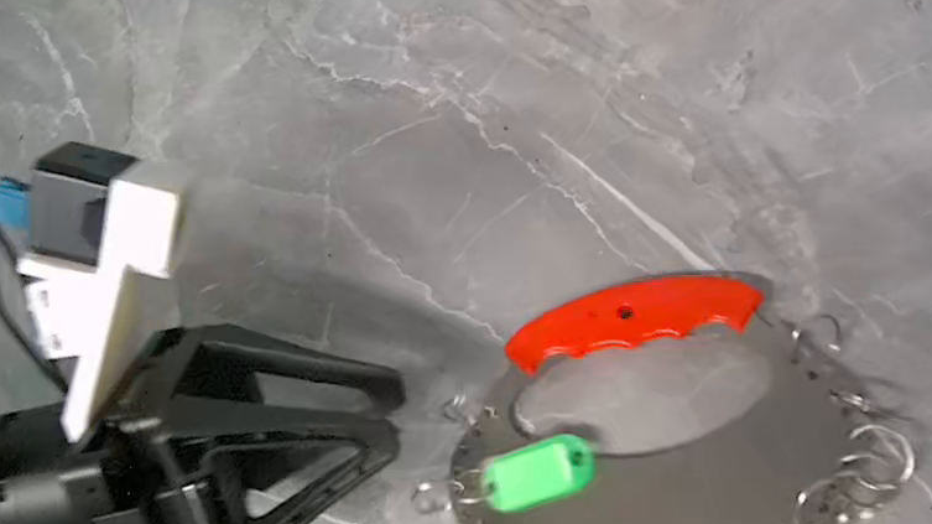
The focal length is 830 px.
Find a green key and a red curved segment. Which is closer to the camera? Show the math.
Green key: pixel (551, 467), depth ≈ 33.8 cm
Red curved segment: pixel (633, 312), depth ≈ 37.4 cm
Comparison: 33.8 < 37.4
Closer: green key
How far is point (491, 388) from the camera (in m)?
0.386
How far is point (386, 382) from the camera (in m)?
0.335
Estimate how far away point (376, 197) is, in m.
0.461
